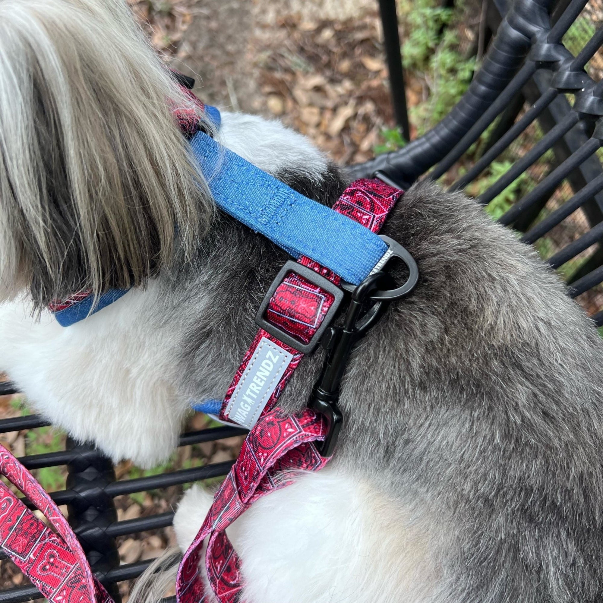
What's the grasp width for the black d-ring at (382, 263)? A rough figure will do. 2 cm
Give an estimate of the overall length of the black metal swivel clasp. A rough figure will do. 6 cm
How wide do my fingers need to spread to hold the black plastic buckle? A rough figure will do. 3 cm
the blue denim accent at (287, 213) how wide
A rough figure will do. 2 cm
